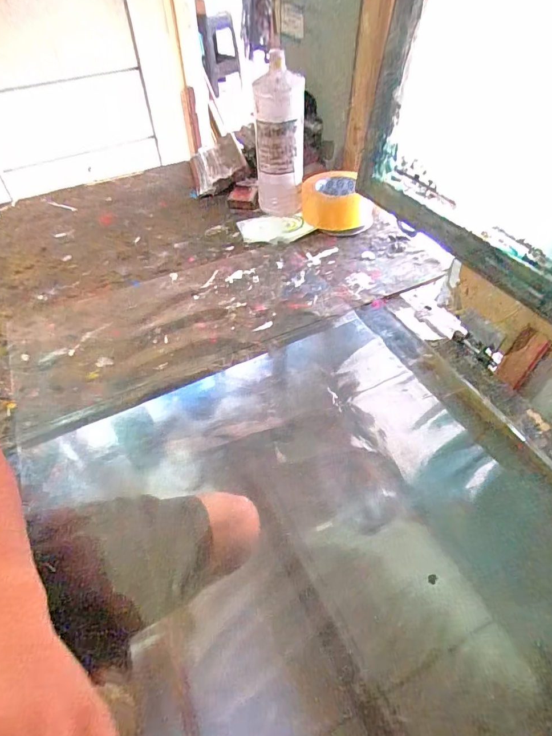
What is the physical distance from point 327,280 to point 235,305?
14.9 centimetres

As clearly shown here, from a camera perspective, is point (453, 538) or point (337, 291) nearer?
point (337, 291)

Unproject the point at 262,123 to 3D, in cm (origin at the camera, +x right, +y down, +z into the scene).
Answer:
(-2.1, -39.0, 64.1)

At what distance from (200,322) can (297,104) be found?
14.14 inches

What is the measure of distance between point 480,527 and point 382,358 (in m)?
0.623

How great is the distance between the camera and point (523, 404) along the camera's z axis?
1.535ft

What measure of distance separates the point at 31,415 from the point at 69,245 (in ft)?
1.130

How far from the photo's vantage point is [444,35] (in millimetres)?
474

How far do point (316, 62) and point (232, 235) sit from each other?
0.952 ft

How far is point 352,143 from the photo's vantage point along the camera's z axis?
2.390 feet

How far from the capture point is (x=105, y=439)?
1006 millimetres

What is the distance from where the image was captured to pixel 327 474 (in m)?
0.973

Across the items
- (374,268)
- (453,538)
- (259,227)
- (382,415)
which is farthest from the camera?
(453,538)

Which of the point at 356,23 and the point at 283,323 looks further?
the point at 356,23

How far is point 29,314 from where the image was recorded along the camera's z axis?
1.881 ft

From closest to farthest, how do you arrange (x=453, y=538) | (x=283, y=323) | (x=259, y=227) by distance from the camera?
1. (x=283, y=323)
2. (x=259, y=227)
3. (x=453, y=538)

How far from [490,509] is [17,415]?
2.978ft

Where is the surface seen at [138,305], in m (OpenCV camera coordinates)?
(-0.203, -0.092, 0.591)

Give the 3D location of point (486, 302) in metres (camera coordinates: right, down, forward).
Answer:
(0.254, -0.079, 0.485)

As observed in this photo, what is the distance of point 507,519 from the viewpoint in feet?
2.803

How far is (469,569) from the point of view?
886 millimetres

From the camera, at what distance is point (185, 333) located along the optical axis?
1.800 ft

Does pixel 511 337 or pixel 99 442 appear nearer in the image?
pixel 511 337
